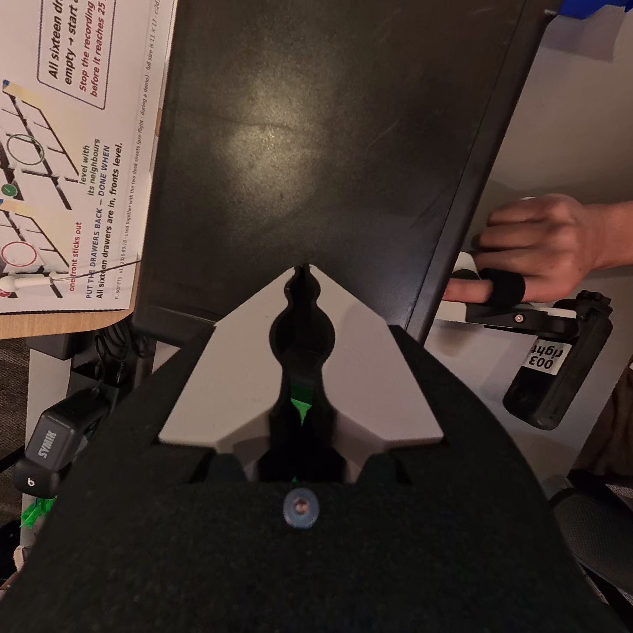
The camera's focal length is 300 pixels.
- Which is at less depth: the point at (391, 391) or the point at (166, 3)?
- The point at (391, 391)
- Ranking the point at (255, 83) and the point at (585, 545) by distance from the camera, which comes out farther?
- The point at (585, 545)
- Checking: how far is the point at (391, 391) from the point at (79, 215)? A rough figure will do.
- 9 in
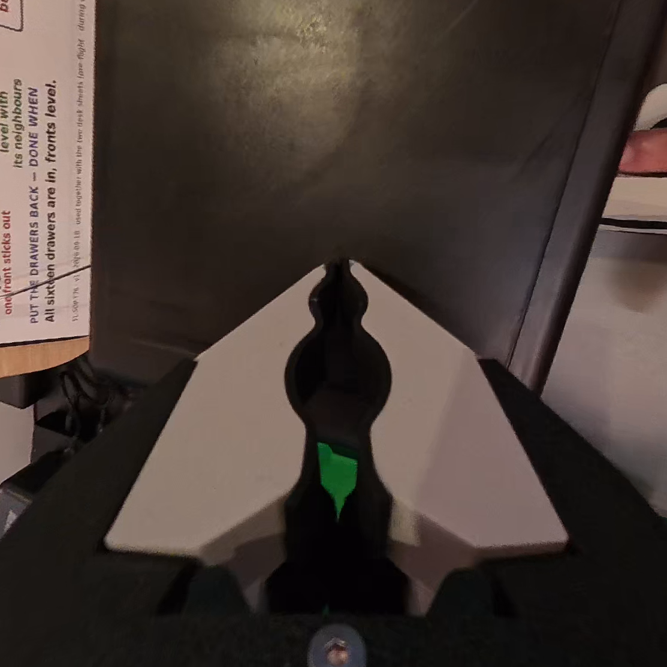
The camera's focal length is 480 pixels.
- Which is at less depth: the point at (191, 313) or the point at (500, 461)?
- The point at (500, 461)
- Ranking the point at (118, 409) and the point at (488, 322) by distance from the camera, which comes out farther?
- The point at (118, 409)
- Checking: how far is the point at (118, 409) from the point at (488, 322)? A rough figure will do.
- 15 in
